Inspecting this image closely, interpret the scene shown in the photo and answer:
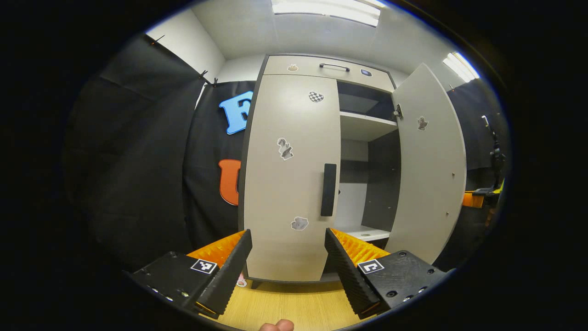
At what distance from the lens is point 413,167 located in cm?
30.3

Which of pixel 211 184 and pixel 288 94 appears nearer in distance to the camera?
pixel 288 94

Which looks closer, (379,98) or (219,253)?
(219,253)

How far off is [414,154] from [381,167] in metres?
0.212

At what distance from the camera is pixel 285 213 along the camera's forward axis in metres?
0.338

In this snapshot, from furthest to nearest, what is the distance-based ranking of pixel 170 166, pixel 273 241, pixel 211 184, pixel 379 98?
pixel 211 184
pixel 170 166
pixel 379 98
pixel 273 241

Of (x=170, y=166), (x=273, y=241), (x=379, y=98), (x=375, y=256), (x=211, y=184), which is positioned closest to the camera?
(x=375, y=256)

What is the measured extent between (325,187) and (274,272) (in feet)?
1.073

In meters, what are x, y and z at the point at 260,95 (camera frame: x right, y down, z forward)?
(-0.090, -0.229, 0.356)

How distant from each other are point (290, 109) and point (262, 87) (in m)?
0.121

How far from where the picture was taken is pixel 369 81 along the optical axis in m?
0.370

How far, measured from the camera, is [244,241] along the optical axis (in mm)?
124

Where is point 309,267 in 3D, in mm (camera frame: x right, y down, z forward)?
(48, 326, 330)

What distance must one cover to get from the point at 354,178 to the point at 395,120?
35.4cm

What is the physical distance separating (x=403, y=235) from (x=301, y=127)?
457 mm

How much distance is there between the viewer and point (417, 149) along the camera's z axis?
0.286 metres

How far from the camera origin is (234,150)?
2.508 feet

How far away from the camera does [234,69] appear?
33.20 inches

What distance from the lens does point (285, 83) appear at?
36.3 centimetres

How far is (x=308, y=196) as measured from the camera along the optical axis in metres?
0.341

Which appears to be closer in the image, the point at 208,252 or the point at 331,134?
the point at 208,252

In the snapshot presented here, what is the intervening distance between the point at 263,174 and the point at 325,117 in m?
0.226

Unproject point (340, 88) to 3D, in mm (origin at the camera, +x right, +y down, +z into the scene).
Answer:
(165, -309, 419)
